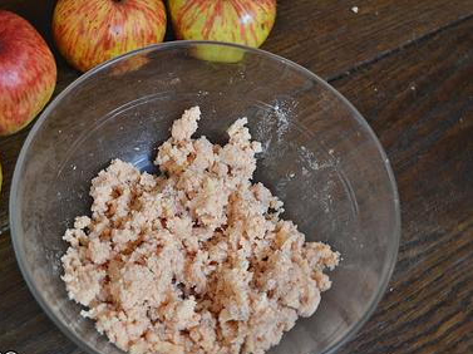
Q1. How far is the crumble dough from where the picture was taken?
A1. 643 mm

